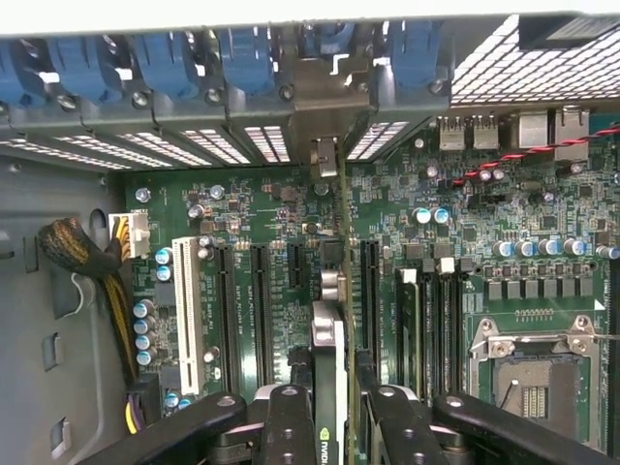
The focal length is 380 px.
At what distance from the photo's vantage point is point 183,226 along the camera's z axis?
21.5 centimetres

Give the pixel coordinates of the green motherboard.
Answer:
(465, 251)

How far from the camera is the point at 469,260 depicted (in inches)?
7.85

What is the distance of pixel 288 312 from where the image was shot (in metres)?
0.218

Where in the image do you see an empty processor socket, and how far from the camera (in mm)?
[528, 379], 219 mm

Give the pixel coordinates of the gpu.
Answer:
(329, 334)

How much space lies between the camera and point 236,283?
0.712 feet

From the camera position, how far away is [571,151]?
0.602 ft

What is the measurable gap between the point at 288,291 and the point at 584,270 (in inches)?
6.72

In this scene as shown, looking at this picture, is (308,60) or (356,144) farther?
(356,144)

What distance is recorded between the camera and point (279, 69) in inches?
4.05

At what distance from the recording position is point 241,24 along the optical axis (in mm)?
64

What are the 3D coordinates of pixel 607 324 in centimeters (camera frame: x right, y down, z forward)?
(17.4, 5.0, 21.9)

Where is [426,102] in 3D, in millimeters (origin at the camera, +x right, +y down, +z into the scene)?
(33, -38, 106)

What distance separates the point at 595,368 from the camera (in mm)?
220

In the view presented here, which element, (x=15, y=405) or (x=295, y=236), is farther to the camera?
(x=295, y=236)

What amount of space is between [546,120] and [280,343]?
0.595ft

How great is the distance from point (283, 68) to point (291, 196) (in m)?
0.114

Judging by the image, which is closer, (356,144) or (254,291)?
(356,144)

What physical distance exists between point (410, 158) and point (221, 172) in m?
0.106
